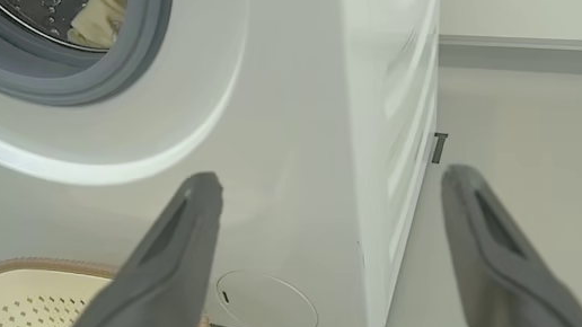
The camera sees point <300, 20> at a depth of 354 mm.
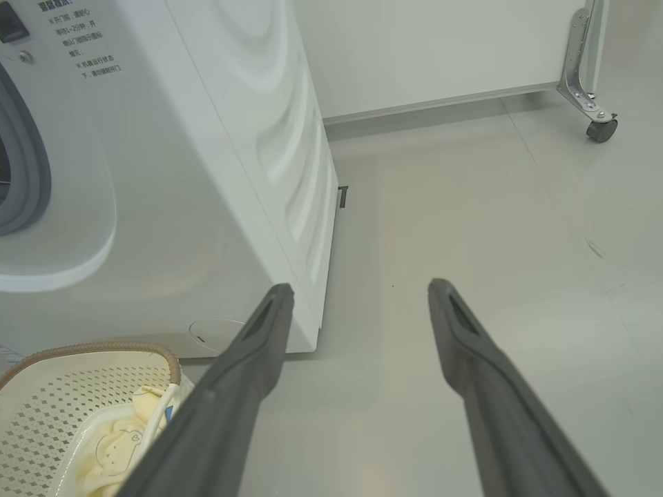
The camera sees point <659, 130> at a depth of 700 mm.
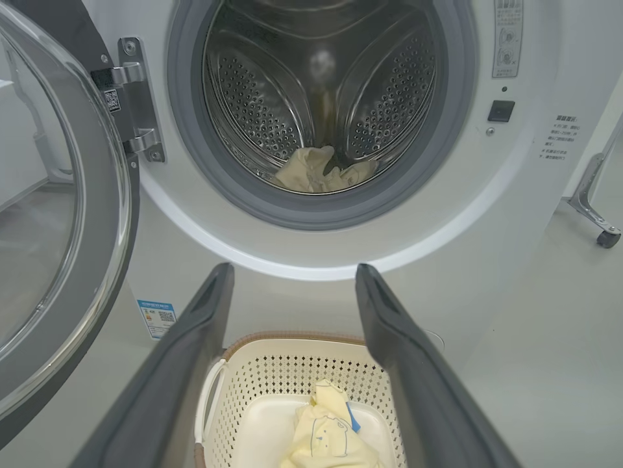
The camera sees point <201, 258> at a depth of 467 mm.
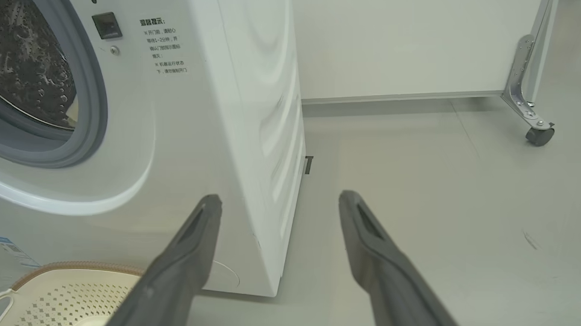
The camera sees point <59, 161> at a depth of 395 mm.
